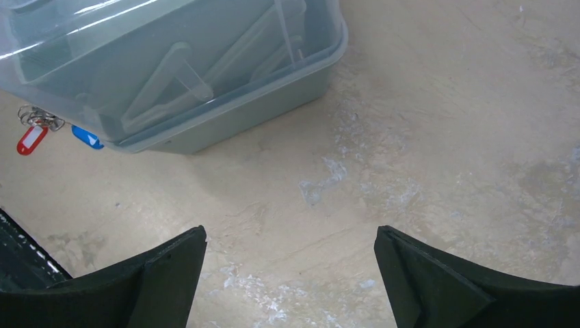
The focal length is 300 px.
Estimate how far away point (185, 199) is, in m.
0.342
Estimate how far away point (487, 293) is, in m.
0.062
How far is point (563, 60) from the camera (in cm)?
32.3
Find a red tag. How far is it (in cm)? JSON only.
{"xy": [31, 139], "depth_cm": 36.9}
